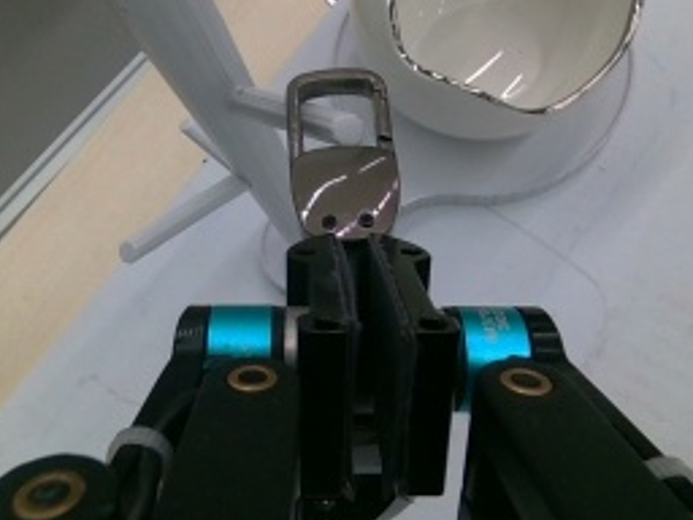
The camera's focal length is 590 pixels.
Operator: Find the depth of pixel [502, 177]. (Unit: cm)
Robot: That's 32.6 centimeters.
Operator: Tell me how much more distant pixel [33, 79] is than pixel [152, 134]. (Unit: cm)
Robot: It's 76.2 centimeters deeper.
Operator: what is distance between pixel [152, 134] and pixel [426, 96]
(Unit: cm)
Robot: 19.9 centimeters
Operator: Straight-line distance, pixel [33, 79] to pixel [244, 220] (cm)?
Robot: ~104.7 centimeters
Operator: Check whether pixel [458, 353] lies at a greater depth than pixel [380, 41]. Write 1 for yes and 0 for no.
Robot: 0
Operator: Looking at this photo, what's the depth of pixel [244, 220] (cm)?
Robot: The camera is 34.5 centimeters from pixel [244, 220].
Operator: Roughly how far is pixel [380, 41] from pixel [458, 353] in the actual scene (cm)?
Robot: Roughly 21.9 centimeters.
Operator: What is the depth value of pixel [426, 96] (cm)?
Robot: Around 27.6 centimeters.
